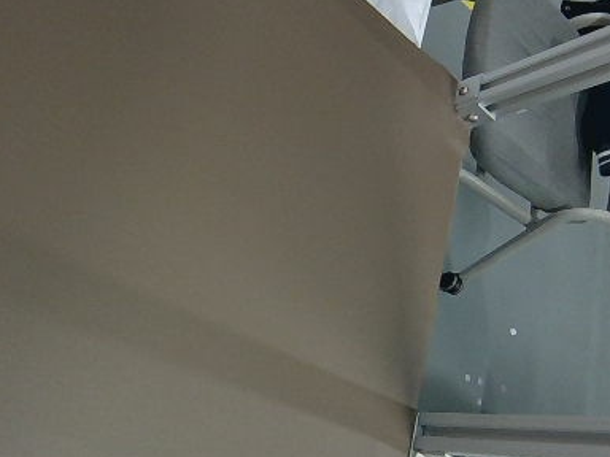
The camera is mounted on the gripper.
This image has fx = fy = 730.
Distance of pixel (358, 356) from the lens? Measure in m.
~0.52 m.
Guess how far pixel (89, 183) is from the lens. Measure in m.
~0.41 m.
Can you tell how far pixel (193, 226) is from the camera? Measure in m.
~0.45 m.
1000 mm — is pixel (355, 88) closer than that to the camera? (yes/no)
Yes.
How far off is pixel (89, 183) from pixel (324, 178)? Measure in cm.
~19 cm.
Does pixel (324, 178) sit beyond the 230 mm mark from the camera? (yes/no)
Yes.
